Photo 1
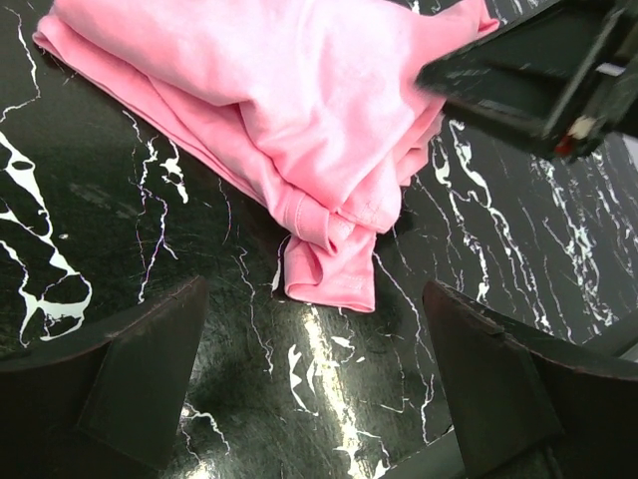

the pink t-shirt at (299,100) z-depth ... 20.9 cm
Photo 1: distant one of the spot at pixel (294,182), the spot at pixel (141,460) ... The spot at pixel (294,182)
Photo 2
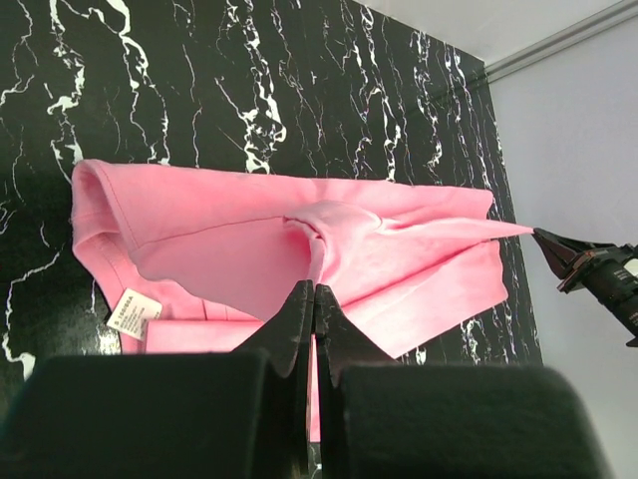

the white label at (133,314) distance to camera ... 29.2 cm
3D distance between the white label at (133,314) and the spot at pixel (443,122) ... 56.5 cm
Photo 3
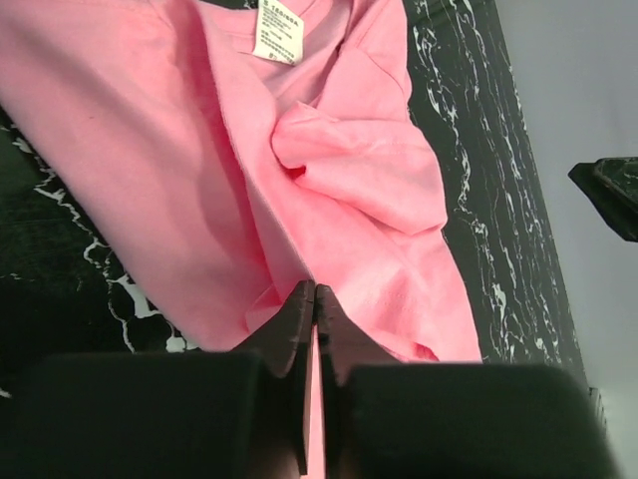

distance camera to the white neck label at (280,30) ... 21.0 cm
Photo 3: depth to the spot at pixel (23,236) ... 12.5 cm
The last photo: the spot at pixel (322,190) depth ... 18.4 cm
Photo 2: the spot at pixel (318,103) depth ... 46.4 cm
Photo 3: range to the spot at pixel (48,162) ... 12.9 cm
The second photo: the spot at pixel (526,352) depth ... 73.8 cm
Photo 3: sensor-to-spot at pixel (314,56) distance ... 21.5 cm
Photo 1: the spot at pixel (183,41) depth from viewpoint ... 18.8 cm
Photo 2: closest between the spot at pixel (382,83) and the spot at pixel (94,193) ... The spot at pixel (94,193)
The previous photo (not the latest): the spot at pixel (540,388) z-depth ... 3.8 cm
